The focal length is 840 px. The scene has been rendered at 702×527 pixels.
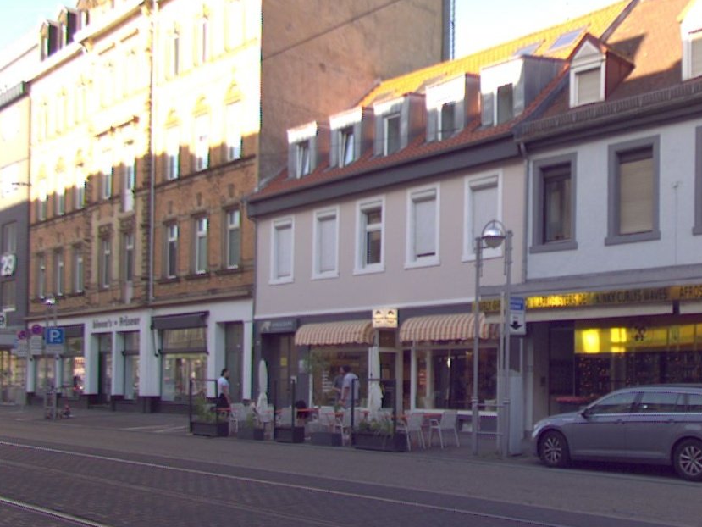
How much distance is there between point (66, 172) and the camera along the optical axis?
4421cm

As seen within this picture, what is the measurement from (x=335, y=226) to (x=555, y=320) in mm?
10786

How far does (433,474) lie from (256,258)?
691 inches

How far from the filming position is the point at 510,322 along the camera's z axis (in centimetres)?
1623

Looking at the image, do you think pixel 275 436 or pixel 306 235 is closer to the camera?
pixel 275 436

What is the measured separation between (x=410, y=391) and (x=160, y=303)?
12523 mm

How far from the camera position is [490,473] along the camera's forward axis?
14.1m

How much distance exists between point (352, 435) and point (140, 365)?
89.8ft

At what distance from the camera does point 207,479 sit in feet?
40.7

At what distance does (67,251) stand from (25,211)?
5651 millimetres

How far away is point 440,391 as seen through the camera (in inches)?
952

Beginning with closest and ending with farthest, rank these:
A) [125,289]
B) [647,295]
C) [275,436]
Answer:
[647,295]
[275,436]
[125,289]

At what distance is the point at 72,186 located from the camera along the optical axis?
43441mm

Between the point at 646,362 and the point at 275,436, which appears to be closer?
the point at 646,362

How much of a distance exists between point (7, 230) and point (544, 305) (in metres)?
39.5

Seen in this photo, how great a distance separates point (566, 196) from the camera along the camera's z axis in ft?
71.0

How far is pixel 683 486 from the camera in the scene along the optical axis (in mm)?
11843

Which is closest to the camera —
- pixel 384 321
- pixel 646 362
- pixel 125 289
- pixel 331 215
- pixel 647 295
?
pixel 647 295

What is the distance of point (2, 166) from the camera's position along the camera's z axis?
168 ft

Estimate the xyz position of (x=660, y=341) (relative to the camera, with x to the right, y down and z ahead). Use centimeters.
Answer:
(659, 157, 1729)

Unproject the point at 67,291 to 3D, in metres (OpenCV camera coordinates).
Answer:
(-13.04, 1.46, 43.09)

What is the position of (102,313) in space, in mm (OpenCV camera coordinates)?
(-10420, 2219, 38835)

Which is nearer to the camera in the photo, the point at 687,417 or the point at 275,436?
the point at 687,417
